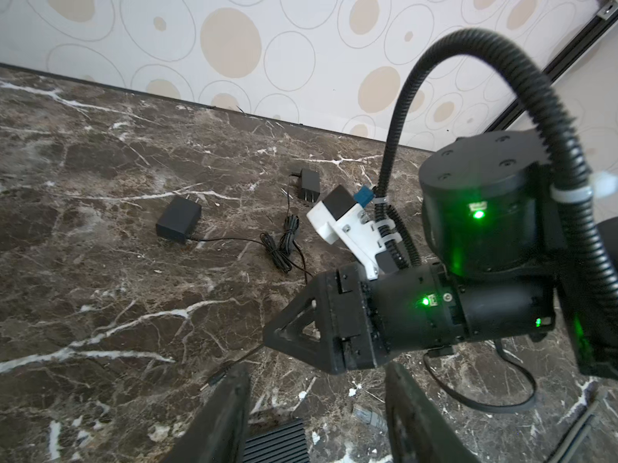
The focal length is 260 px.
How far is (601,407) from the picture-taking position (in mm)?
445

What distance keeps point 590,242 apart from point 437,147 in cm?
77.7

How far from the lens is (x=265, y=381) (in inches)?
11.32

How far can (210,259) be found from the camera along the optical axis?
342mm

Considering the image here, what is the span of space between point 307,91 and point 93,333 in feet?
1.75

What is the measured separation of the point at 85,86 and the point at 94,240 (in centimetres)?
27.7

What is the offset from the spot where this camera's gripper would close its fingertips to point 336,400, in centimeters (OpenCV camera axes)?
(3.0, 13.3, 20.8)

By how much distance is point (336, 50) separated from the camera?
51.9cm

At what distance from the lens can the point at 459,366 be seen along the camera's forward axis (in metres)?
0.39

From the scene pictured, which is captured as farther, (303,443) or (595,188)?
(303,443)

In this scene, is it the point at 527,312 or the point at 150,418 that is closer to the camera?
the point at 527,312

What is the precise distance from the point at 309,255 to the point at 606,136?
736 millimetres

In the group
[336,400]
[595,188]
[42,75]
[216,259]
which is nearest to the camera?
[595,188]

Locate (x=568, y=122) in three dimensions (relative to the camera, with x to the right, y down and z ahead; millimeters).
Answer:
(102, -40, 98)

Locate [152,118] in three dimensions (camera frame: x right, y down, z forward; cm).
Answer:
(-25.8, -17.5, 43.8)

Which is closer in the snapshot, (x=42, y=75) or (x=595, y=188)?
(x=595, y=188)

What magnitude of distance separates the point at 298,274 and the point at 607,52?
84.3cm

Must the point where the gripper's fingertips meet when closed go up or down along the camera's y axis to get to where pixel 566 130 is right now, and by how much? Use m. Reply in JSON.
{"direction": "up", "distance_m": 0.088}

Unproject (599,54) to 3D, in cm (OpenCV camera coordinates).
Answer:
(67.4, -38.3, 58.1)

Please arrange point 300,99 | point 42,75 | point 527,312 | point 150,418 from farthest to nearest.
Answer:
point 300,99
point 42,75
point 150,418
point 527,312

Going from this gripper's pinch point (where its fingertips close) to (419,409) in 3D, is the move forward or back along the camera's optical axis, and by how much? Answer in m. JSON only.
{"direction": "back", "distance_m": 0.025}

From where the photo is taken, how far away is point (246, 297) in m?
0.33

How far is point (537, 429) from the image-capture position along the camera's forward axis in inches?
14.77

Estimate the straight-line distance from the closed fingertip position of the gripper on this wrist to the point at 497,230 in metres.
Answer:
0.11

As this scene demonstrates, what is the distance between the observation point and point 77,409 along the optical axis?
0.23 metres

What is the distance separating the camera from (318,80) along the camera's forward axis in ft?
1.83

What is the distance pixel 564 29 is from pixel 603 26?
0.232 ft
